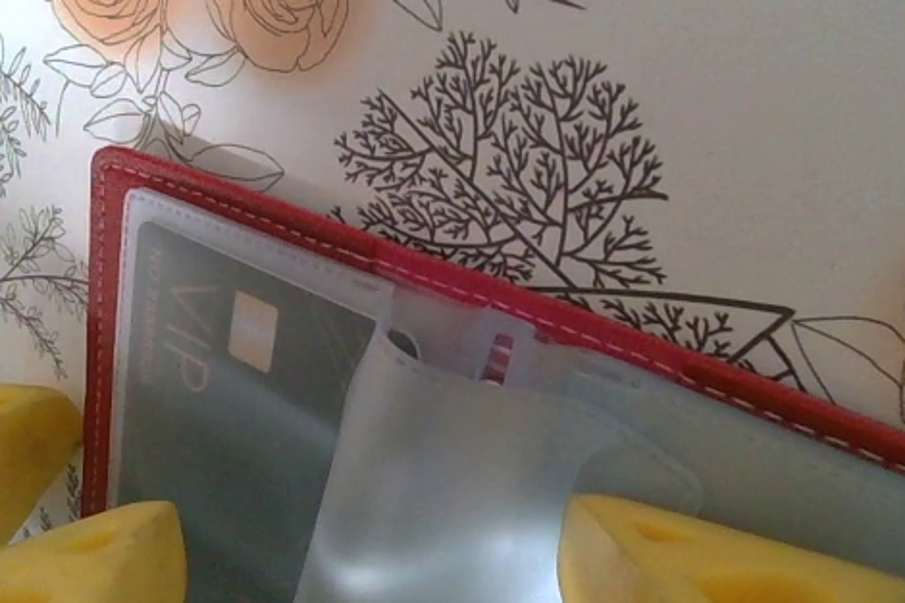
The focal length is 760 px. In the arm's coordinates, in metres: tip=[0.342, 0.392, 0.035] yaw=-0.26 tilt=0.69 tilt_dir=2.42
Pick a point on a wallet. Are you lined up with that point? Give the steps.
Wallet: at (370, 420)
Where the gripper would land if lowered straight down: (406, 509)
Offset right in the picture ≈ -0.005 m
Offset up in the picture ≈ 0.012 m
Picture right, in the arm's axes = (cos(yaw), sin(yaw)) = (cos(-0.26), sin(-0.26)) = (0.966, -0.257)
Picture up, in the arm's axes = (-sin(yaw), cos(yaw)) = (0.257, 0.966)
Move = offset right × picture right + offset up × picture up = -0.005 × (0.966, -0.257) + 0.012 × (0.257, 0.966) = (-0.002, 0.013) m
Goal = tip + move = (0.342, 0.392) + (-0.002, 0.013) = (0.340, 0.405) m
Length of the move = √((-0.002)² + 0.013²) = 0.013 m
Lined up (within 0.02 m)? 0.013 < 0.02, so yes
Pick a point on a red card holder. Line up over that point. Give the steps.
Red card holder: at (122, 170)
Where the gripper would land if lowered straight down: (406, 509)
Offset right in the picture ≈ -0.065 m
Offset up in the picture ≈ 0.043 m
Picture right, in the arm's axes = (cos(yaw), sin(yaw)) = (cos(-0.26), sin(-0.26)) = (0.966, -0.257)
Picture up, in the arm's axes = (-sin(yaw), cos(yaw)) = (0.257, 0.966)
Move = offset right × picture right + offset up × picture up = -0.065 × (0.966, -0.257) + 0.043 × (0.257, 0.966) = (-0.052, 0.058) m
Goal = tip + move = (0.342, 0.392) + (-0.052, 0.058) = (0.290, 0.450) m
Length of the move = √((-0.052)² + 0.058²) = 0.078 m
Already lined up (within 0.02 m)? 0.078 ≥ 0.02, so no
